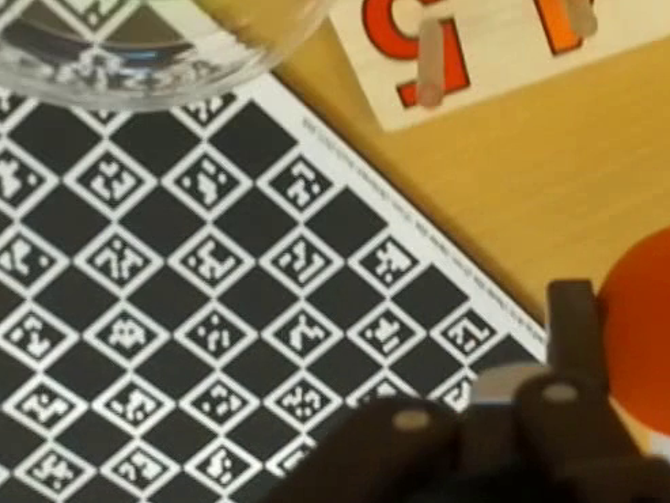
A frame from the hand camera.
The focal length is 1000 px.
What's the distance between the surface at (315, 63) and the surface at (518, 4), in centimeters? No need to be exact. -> 6 centimeters
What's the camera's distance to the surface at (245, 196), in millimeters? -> 322 millimeters.
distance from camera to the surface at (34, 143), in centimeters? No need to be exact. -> I'd say 32 centimeters.
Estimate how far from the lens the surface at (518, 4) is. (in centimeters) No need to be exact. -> Roughly 28 centimeters from the viewpoint.
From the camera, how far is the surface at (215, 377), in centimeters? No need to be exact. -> It's 36 centimeters away.
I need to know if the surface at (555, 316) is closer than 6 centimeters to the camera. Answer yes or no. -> no
